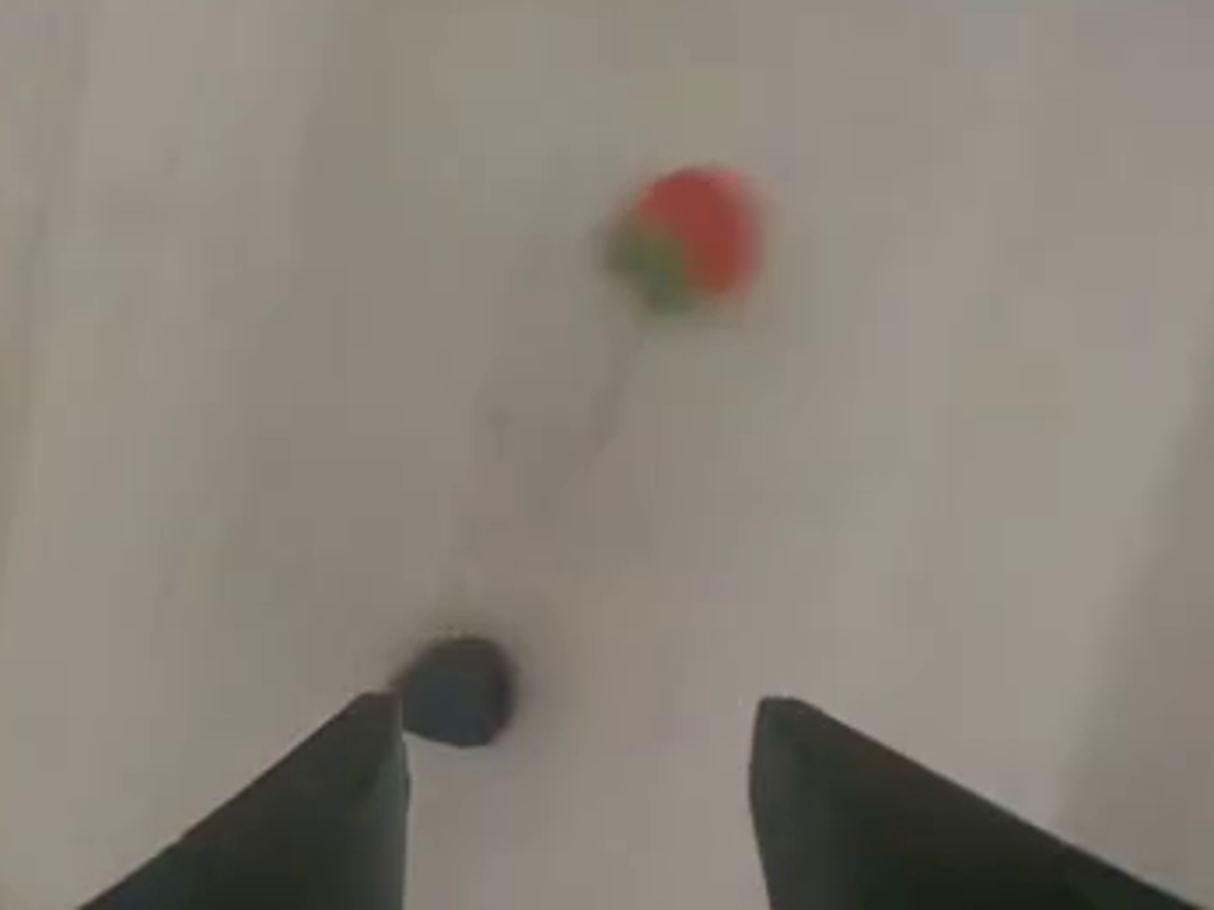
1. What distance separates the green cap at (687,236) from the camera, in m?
0.225 m
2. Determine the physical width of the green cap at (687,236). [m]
0.029 m
